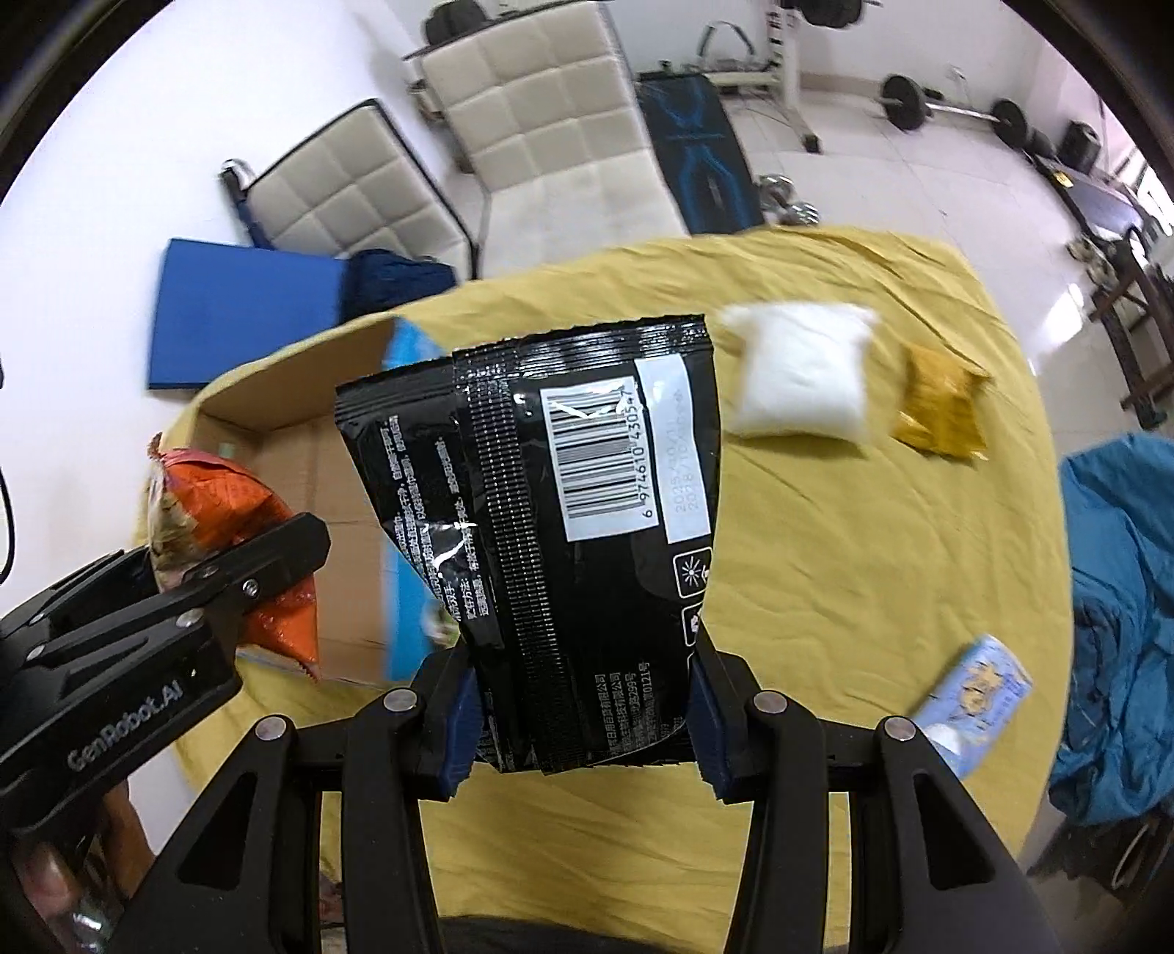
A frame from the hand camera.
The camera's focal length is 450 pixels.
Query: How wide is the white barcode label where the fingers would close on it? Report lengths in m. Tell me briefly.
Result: Just about 0.018m.
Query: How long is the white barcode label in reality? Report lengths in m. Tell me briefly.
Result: That's around 0.029m.
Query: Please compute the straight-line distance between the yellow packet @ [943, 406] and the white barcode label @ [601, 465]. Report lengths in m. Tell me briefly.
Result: About 0.309m.
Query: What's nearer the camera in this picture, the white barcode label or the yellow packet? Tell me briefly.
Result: Should be the white barcode label.
